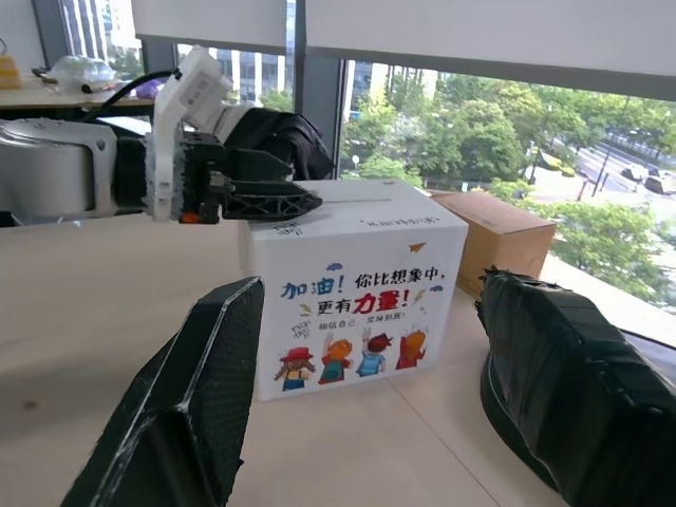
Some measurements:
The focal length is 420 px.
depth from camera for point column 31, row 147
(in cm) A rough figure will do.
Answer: 22 cm, roughly.
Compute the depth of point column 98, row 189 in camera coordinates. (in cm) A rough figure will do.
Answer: It's about 25 cm away.
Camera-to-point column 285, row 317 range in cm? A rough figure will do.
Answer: It's roughly 28 cm from the lens.
